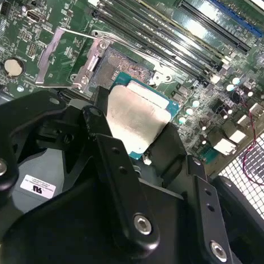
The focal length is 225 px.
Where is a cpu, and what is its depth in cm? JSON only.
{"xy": [137, 117], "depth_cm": 14.8}
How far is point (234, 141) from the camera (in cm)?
26.6
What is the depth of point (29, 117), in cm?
8.9
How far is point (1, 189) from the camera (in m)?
0.059
